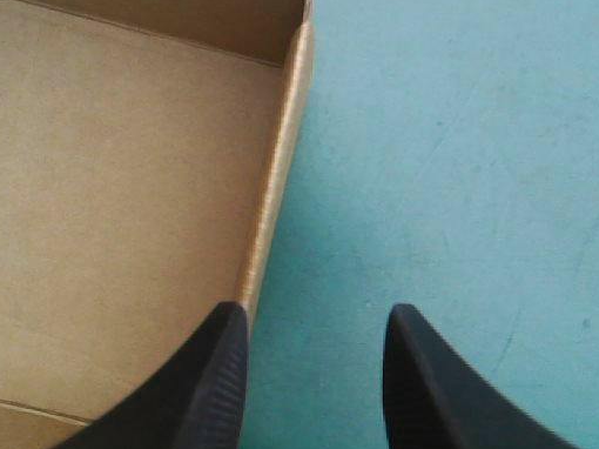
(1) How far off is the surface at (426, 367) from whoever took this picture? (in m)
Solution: 0.093 meters
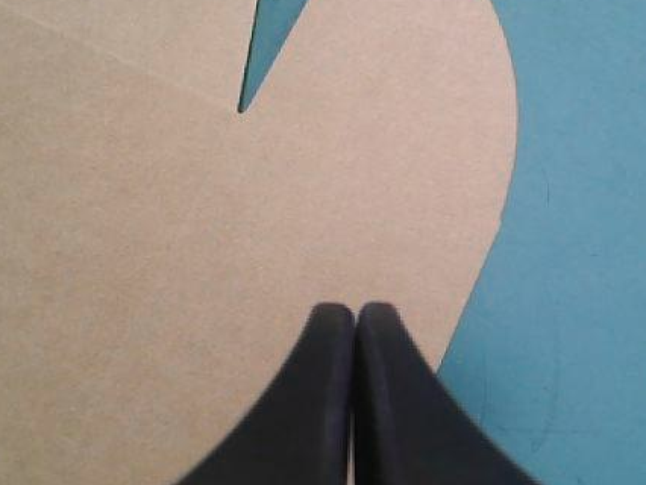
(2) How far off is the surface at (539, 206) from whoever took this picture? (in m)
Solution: 0.259 meters
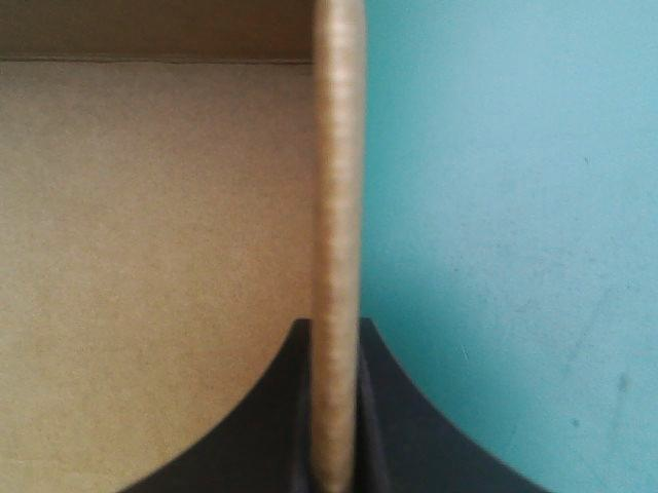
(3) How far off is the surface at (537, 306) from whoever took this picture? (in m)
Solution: 0.340 meters
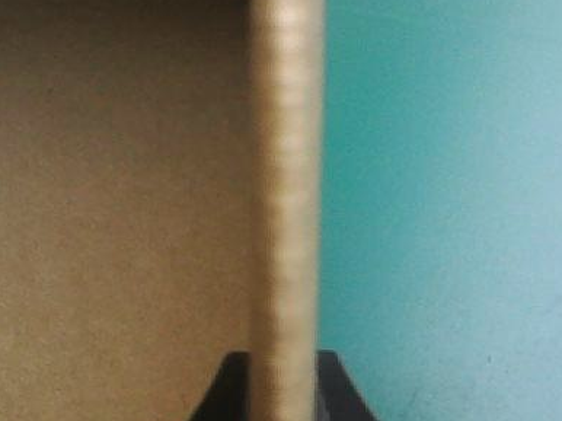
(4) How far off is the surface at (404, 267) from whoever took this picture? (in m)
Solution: 0.391 meters
